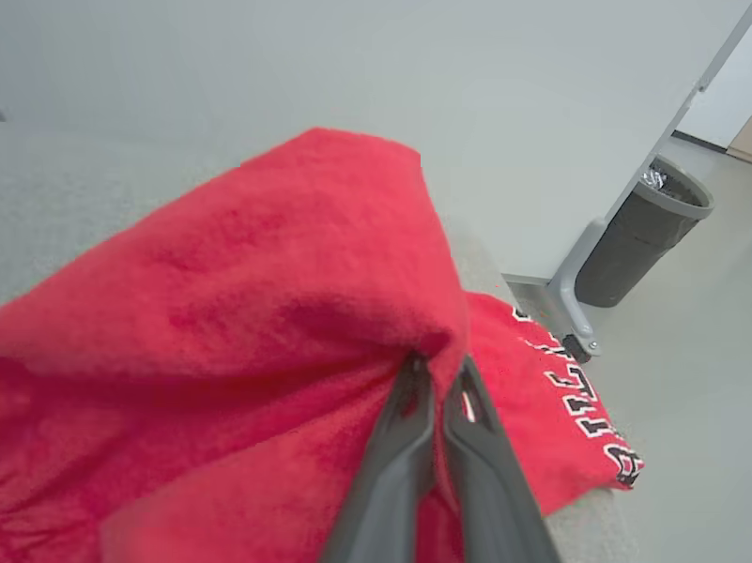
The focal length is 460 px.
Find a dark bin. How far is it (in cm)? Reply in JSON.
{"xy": [660, 213], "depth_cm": 93.3}
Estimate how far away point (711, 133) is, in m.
2.77
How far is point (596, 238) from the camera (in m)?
0.91
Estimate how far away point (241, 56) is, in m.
0.56
